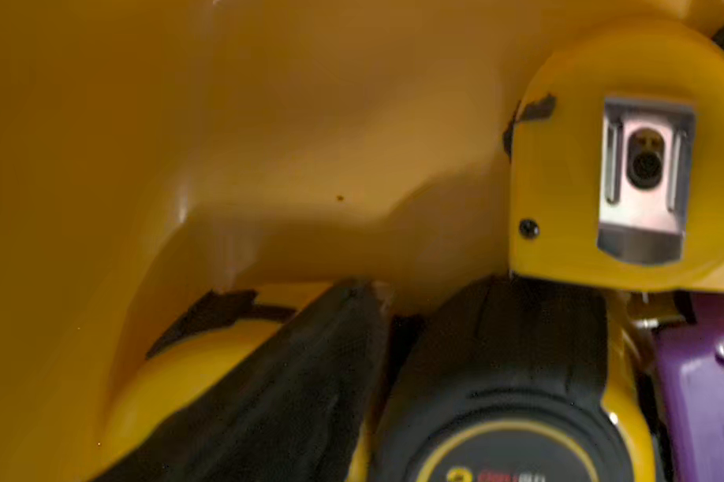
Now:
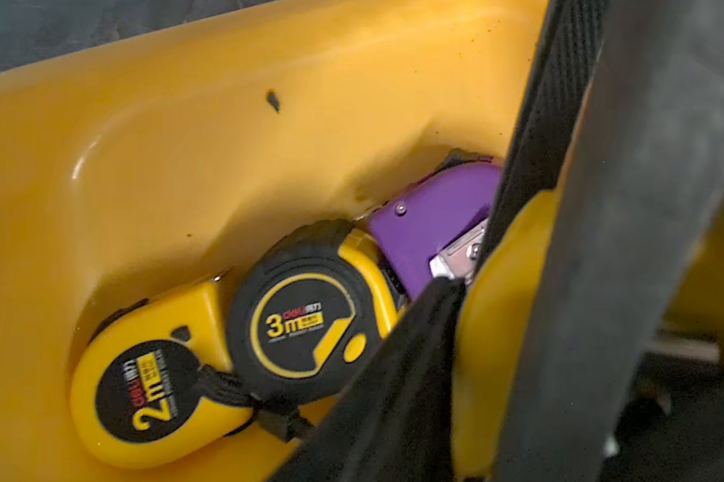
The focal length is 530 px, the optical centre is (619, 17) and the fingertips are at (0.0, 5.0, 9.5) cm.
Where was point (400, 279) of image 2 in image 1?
[677, 470]
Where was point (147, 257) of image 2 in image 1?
[268, 208]
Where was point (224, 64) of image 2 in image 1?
out of view
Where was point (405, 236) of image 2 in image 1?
[716, 401]
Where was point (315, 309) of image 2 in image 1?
out of view
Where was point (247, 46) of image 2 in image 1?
out of view
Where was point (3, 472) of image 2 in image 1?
out of view
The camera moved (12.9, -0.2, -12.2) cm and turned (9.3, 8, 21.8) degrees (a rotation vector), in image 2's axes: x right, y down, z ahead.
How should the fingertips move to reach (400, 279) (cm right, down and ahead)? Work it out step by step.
In image 1: (677, 470)
Lens distortion: small
With the camera's turn undone = (677, 470) rotated by (-9.3, -8, -21.8) degrees = (811, 573)
Parallax in x = 811 - 400 = 411 px
Pixels from centre = 811 - 619 = 192 px
Depth = (focal length * move right - pixels from centre * move ahead) / parallax = (530 * 12.9 - 192 * (-12.2)) / 411 = (6837 - (-2342.4)) / 411 = 9179.4 / 411 = 22.3 cm
Right of the camera: about -9.3 cm
Down from the camera: about 10.4 cm
Offset = (right, down, depth) - fingertips = (-9.3, 10.4, 22.3) - (0.0, 5.0, 9.5) = (-9.3, 5.4, 12.8) cm
Is that point where the fingertips would close? no
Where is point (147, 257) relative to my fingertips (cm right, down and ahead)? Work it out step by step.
In image 1: (268, 208)
Lens distortion: small
With the camera's turn undone = (268, 208) rotated by (-9.3, -8, -21.8) degrees = (246, 501)
Parallax in y = 501 - 257 = 244 px
Pixels from centre = 501 - 17 = 484 px
Depth = (focal length * move down - pixels from centre * move ahead) / parallax = (530 * (-0.2) - 484 * (-12.2)) / 244 = (-106 - (-5904.8)) / 244 = 5798.8 / 244 = 23.8 cm
Right of the camera: about -21.3 cm
Down from the camera: about 10.1 cm
Offset = (right, down, depth) - fingertips = (-21.3, 10.1, 23.8) - (0.0, 5.0, 9.5) = (-21.3, 5.1, 14.3) cm
Is that point where the fingertips would close? no
